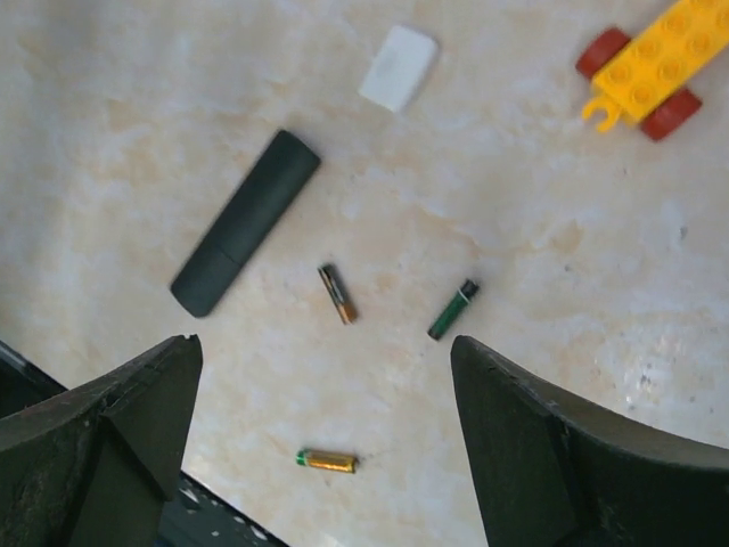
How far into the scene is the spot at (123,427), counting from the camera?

The camera is 9.2 cm from the spot at (123,427).

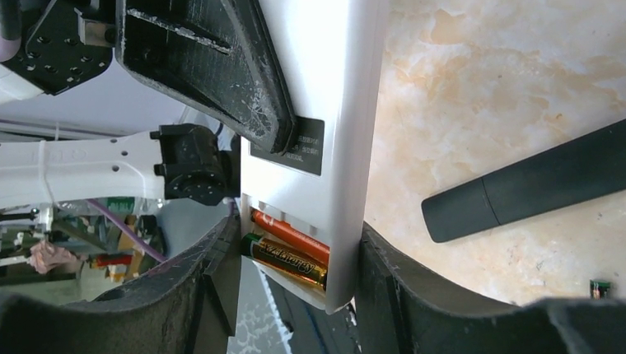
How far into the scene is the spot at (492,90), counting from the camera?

The camera is 27.7 cm from the spot at (492,90).

